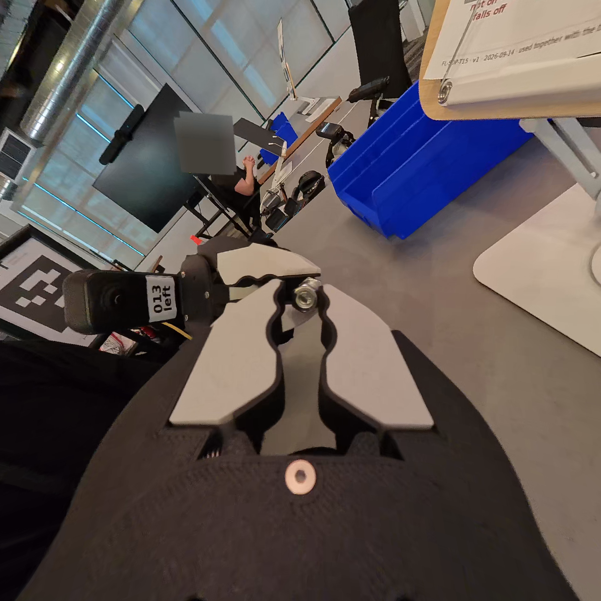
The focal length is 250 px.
what depth is the spot at pixel (48, 45) at
Report lengths in m. Roughly is fine.
Around 3.1m
From where the camera is, is the spot at pixel (325, 290) the more distant one compared to the spot at pixel (476, 15)?
No
In three-dimensional space, how far apart are the spot at pixel (487, 346) and the spot at pixel (325, 290)? Report lengths in m. Roughly is fine.
Around 0.2m
Along the viewing direction, how far away is the spot at pixel (487, 346)? Report lengths in m. Roughly is fine.
Around 0.2m
What depth would a depth sensor at the camera report for the spot at pixel (91, 93)? Report lengths in m. Roughly is fine.
Around 3.7m
Okay, the spot at pixel (81, 167) versus the spot at pixel (418, 42): which one's closer to the camera?
The spot at pixel (418, 42)
Find the real distance, not the image one, between the spot at pixel (48, 45) and the spot at pixel (418, 42). Report lengths in m. Roughly is fine.
Around 4.9m
